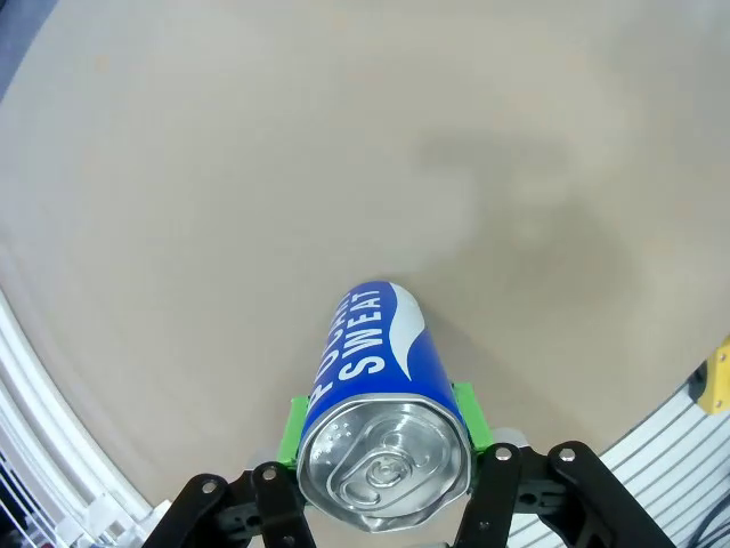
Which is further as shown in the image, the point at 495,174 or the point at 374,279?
the point at 374,279

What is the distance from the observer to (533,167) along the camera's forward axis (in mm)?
207

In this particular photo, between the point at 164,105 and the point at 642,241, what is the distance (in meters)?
0.317

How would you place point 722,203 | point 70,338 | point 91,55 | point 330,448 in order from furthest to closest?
point 70,338 > point 91,55 > point 722,203 > point 330,448

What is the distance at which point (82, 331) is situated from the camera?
0.951ft

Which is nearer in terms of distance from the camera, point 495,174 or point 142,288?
point 495,174

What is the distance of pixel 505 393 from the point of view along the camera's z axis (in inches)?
9.25

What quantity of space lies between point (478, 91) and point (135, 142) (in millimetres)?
232

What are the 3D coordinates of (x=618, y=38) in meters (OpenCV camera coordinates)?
(0.145, -0.152, 0.180)

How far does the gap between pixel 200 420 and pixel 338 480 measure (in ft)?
0.708

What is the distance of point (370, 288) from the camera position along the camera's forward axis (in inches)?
8.37

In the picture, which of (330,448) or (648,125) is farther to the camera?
(648,125)

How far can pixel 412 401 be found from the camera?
4.13 inches

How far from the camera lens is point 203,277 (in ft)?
0.841

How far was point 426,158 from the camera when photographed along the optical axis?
8.55 inches

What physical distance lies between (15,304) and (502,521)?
0.456 m

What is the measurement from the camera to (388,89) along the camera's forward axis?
21.3 centimetres

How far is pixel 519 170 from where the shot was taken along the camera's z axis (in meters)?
0.209

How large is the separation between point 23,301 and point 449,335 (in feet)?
1.298

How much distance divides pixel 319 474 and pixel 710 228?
25.3cm

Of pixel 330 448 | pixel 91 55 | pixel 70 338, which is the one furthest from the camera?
pixel 70 338

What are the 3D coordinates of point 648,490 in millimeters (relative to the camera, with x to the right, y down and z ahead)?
(319, 227, 366)

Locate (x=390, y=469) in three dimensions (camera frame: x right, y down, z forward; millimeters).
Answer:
(5, 48, 107)
